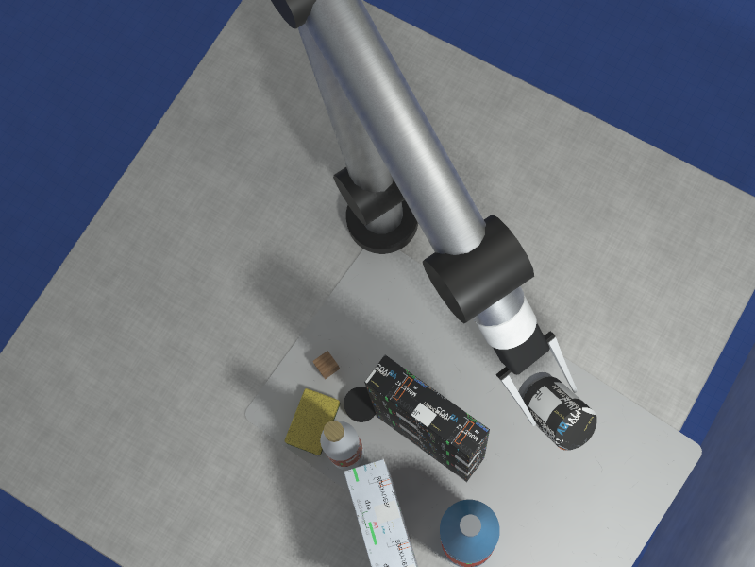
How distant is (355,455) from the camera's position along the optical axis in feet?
6.111

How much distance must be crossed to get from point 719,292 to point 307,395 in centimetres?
73.6

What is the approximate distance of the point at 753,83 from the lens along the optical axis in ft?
9.297

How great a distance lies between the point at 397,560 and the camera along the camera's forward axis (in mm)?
1703

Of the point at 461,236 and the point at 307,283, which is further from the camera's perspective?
the point at 307,283

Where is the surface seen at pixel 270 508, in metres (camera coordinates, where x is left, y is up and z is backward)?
(0.181, -0.380, -1.952)

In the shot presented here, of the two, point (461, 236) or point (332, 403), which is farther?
point (332, 403)

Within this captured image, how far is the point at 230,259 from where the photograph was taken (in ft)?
6.830

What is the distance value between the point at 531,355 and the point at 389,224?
20.05 inches

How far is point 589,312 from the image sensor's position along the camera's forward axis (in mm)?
2013

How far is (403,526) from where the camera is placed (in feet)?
5.630

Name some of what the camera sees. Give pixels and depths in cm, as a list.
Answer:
- cylinder [359,404]: 196.7 cm
- bottle [342,445]: 179.6 cm

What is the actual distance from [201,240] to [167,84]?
3.160 ft

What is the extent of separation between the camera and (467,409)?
197.6 centimetres

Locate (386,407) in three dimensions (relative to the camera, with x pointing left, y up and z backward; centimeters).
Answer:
(-1.4, -19.1, -178.6)

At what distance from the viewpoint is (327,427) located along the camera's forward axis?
1.749 metres

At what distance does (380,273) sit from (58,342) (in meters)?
0.587

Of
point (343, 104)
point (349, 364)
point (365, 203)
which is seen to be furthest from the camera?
point (349, 364)
